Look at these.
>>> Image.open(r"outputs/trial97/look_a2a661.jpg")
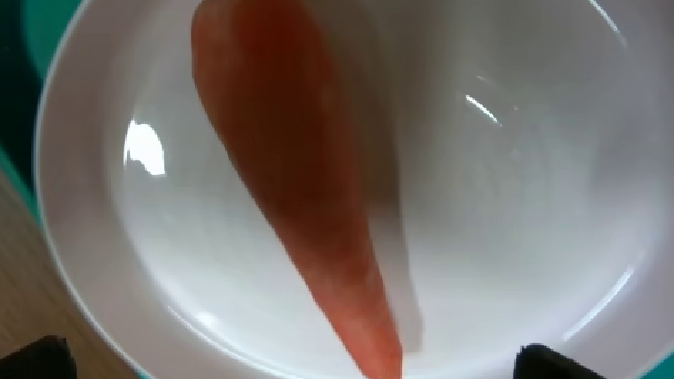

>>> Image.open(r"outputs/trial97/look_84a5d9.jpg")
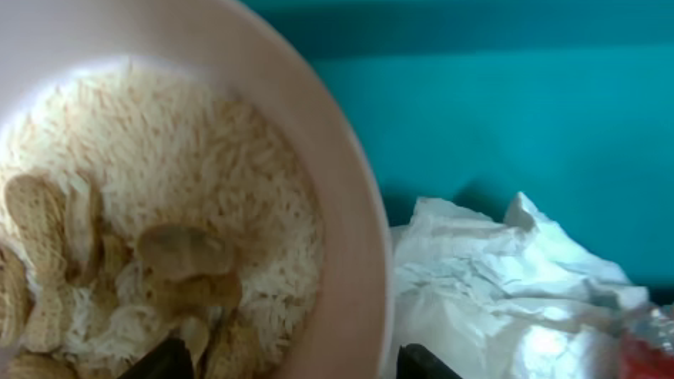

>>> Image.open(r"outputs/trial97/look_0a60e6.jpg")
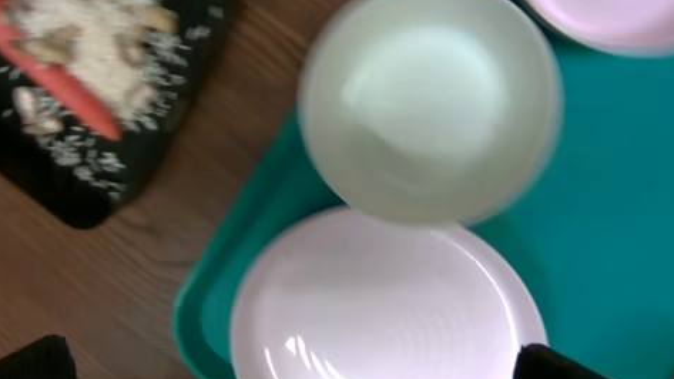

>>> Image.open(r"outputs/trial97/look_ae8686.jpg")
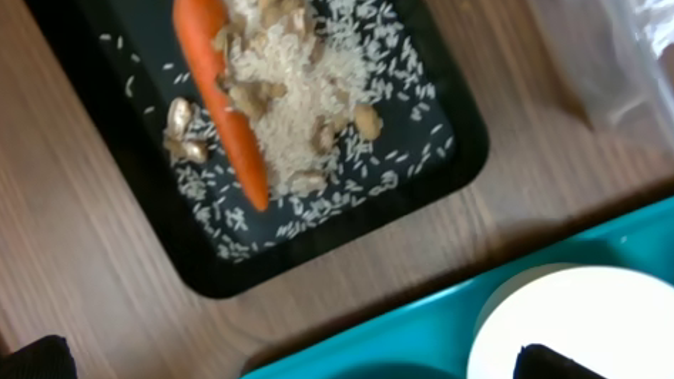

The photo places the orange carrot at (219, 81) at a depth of 252 millimetres.
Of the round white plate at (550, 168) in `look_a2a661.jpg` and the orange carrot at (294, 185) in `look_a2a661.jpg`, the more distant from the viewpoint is the round white plate.
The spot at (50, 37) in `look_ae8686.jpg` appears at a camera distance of 267 millimetres.
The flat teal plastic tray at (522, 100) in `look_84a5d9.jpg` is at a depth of 124 millimetres.
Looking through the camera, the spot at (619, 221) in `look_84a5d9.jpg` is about 128 millimetres away.
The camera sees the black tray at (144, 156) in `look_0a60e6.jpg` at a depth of 298 millimetres.
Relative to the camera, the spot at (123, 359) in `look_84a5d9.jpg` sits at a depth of 113 millimetres.
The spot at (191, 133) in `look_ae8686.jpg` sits 285 millimetres from the camera.
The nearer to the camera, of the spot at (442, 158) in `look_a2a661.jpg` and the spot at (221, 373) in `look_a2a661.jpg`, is the spot at (442, 158) in `look_a2a661.jpg`.
